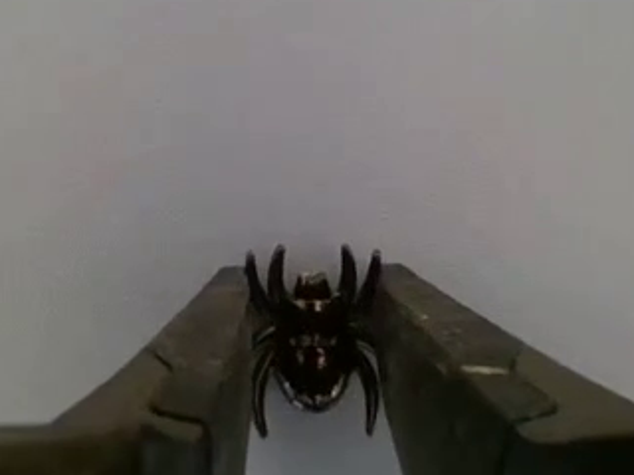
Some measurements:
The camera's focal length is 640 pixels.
Operator: point (310, 369) or point (212, 367) nearer to camera
A. point (310, 369)
B. point (212, 367)
Robot: B.
Operator: For this image, is point (579, 10) less than 2.1 in away from the camera?
A. No
B. Yes
Robot: A.
Operator: What's the camera's distance to point (258, 58)?
A. 2.0 in
B. 4.2 in
Robot: B.
Operator: Distance of point (500, 276) from camera < 2 in?
A. Yes
B. No
Robot: B.
Operator: If you measured straight from point (212, 367) to point (310, 369) with a ruler, what would you get?
A. 0.5 in
B. 1.3 in
C. 0.8 in
D. 0.3 in
Robot: B.
Operator: what depth is point (100, 375) at
A. 4.2 in
B. 8.5 in
Robot: A.
Operator: Find the depth of point (107, 169).
A. 4.2 in
B. 7.0 in
Robot: A.
